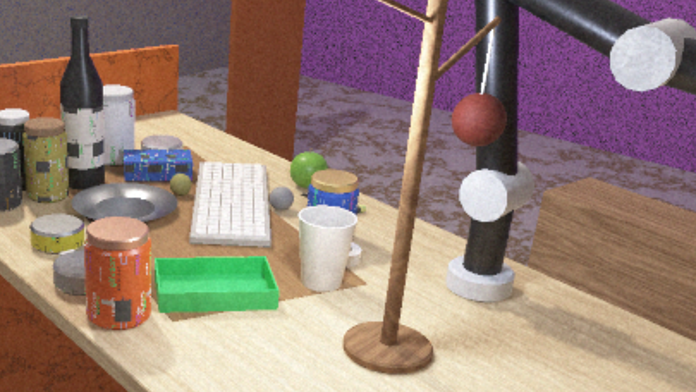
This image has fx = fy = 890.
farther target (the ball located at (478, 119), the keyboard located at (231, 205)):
keyboard
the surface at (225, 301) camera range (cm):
120
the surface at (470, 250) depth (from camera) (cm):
132
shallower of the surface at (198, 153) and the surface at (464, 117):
surface at (464, 117)
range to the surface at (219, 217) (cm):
147
